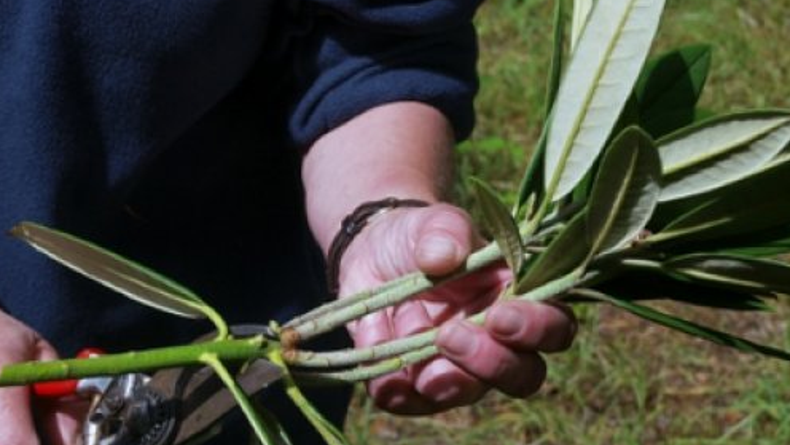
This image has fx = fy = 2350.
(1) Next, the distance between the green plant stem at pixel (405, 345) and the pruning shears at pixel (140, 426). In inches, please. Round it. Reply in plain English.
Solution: Estimated: 4 in.
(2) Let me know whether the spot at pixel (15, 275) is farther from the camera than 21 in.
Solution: Yes
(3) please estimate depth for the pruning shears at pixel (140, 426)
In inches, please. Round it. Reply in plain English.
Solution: About 35 in from the camera.
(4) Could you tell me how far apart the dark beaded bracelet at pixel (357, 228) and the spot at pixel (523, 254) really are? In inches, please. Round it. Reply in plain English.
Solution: My estimate is 6 in.
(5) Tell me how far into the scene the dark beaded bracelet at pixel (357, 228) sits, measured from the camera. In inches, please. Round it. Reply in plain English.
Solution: The depth is 39 in.
